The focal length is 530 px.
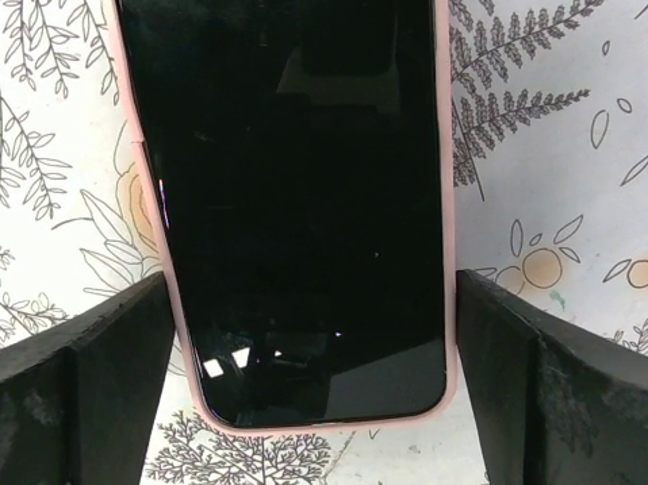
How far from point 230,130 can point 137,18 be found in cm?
3.2

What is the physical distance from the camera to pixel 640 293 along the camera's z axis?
0.512 ft

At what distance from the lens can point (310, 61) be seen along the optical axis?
0.384ft

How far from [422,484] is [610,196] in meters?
0.111

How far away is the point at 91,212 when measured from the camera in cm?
14.3

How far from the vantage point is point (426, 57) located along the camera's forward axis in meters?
0.118

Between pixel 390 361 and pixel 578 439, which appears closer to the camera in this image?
pixel 578 439

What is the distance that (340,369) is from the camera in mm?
146

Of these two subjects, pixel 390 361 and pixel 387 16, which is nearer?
pixel 387 16

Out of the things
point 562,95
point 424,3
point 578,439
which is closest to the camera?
point 578,439

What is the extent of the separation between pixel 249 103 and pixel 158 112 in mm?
21

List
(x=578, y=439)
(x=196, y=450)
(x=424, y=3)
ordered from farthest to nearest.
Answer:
(x=196, y=450) → (x=424, y=3) → (x=578, y=439)

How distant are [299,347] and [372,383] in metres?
0.023

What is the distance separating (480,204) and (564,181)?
0.023m

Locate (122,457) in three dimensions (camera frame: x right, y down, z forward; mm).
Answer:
(-42, 45, 112)

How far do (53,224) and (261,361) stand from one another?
0.225ft

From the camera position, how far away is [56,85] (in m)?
0.130

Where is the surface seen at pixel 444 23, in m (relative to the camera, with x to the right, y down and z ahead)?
(0.027, -0.049, 0.117)

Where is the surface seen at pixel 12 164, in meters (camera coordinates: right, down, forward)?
(-0.082, -0.021, 0.137)

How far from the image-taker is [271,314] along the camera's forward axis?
0.461 feet

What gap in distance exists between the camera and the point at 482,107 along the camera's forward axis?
0.135 meters

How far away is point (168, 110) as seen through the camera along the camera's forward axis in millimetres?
121
